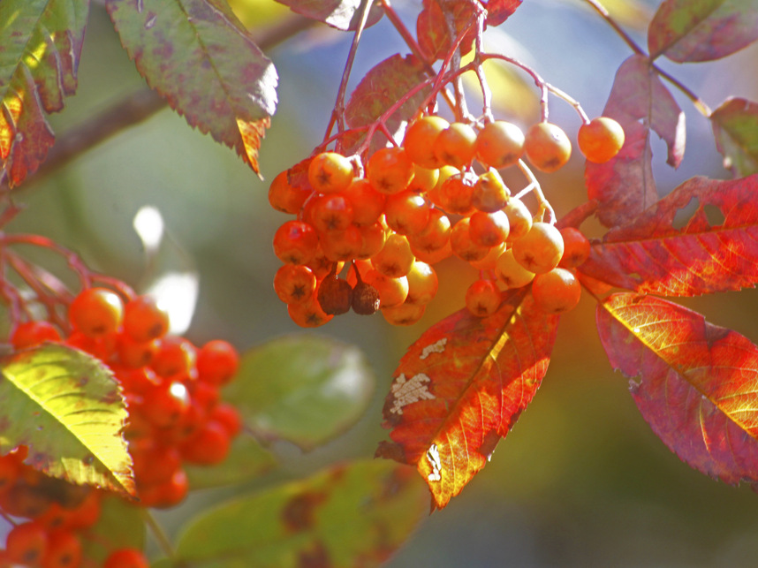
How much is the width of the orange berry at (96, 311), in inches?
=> 0.4 inches
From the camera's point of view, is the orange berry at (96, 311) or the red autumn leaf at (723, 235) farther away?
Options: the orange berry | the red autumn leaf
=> the orange berry
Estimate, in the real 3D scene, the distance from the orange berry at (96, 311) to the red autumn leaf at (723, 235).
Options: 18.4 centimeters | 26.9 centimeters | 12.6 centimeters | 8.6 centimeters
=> 12.6 centimeters
